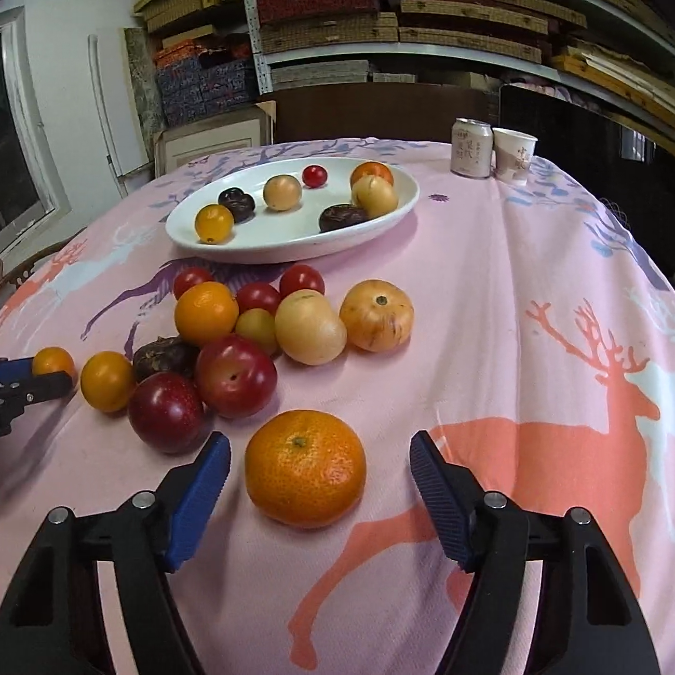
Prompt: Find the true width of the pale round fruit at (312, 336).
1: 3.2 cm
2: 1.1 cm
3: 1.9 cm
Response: 1

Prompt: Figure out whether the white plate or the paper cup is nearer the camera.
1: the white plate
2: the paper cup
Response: 1

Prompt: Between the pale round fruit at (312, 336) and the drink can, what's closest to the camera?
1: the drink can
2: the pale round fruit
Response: 2

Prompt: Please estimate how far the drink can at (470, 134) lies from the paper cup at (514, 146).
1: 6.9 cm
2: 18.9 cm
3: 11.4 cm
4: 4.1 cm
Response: 1

